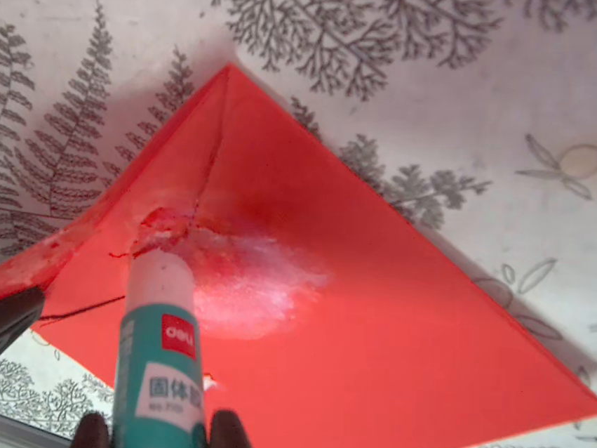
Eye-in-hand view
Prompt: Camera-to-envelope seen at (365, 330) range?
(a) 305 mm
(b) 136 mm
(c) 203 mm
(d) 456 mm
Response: b

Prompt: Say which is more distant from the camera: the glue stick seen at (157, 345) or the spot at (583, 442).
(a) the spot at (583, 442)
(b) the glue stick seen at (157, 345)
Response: a

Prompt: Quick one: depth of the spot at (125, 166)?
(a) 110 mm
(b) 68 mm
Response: a

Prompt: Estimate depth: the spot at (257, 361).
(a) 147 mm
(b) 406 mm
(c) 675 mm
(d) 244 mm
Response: a

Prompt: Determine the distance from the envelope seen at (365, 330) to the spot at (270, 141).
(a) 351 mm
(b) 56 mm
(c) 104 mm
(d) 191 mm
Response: b

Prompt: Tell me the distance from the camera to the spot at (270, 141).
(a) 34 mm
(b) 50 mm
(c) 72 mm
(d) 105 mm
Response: d

